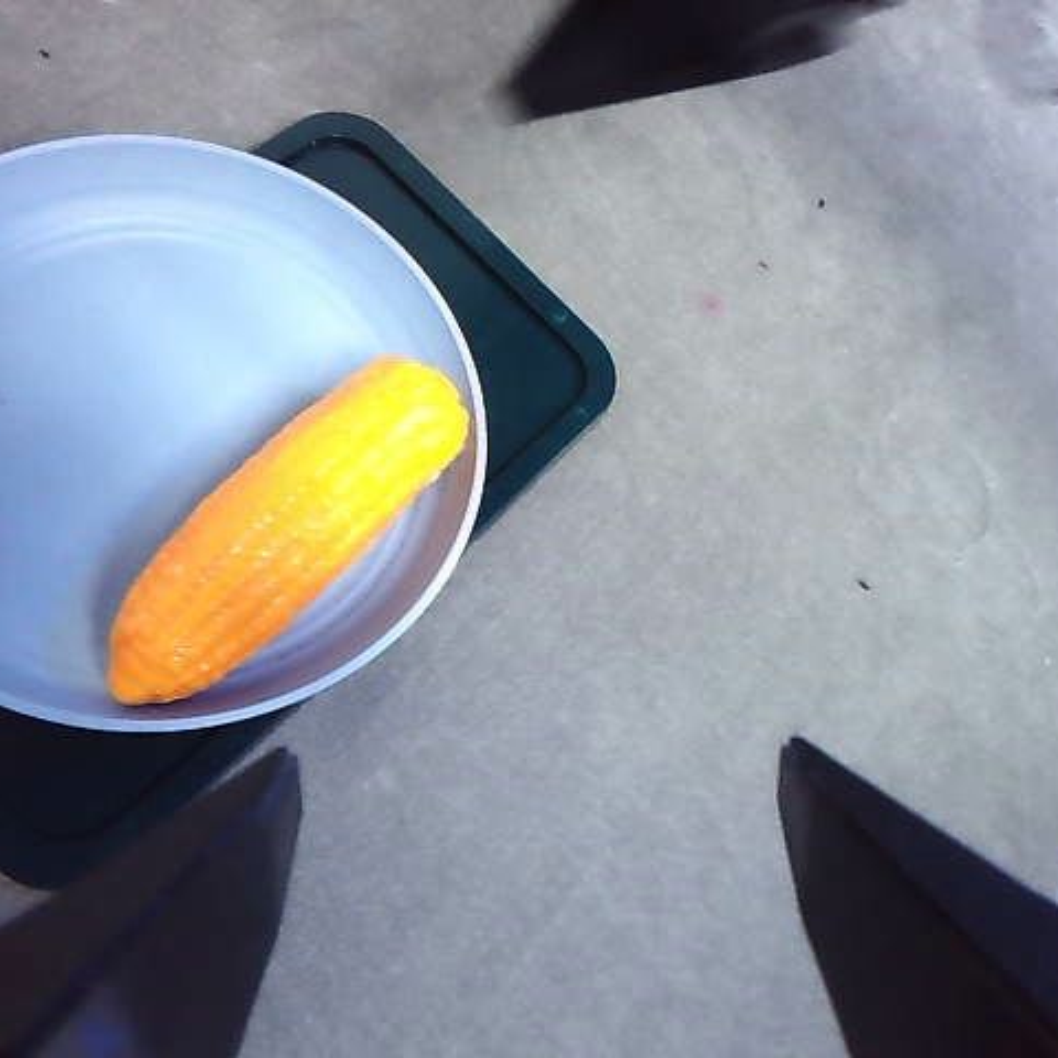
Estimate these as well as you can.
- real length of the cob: 0.136 m.
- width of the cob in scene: 0.045 m.
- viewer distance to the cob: 0.293 m.
